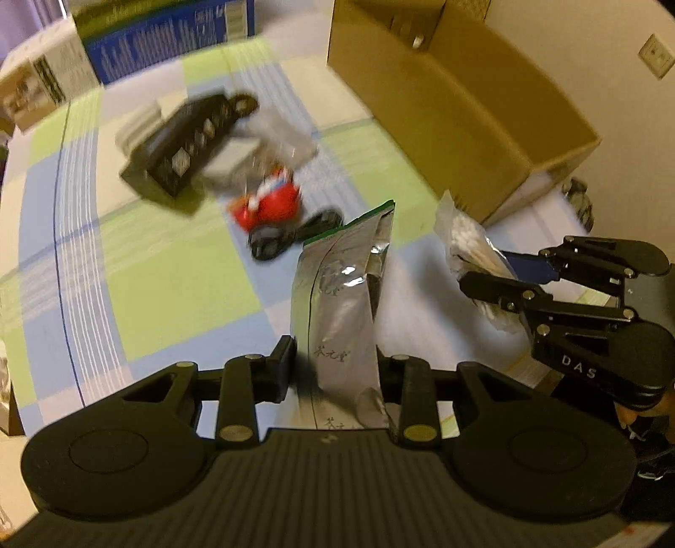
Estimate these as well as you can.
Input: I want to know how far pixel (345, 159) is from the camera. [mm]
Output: Its depth is about 354 millimetres.
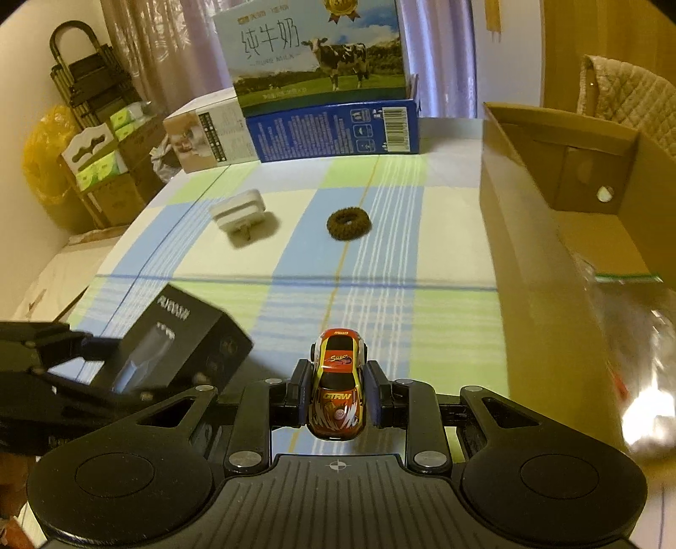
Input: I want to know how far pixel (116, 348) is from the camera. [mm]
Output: Its depth is about 190 millimetres.
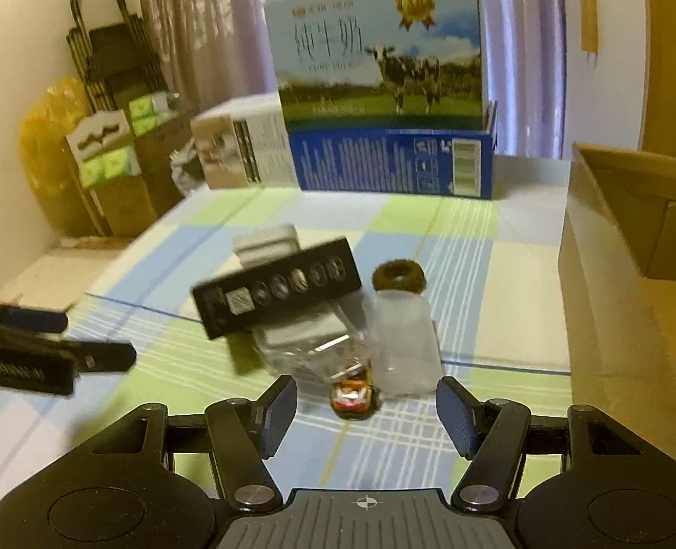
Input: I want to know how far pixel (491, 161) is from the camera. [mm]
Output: Its depth is about 432 millimetres.
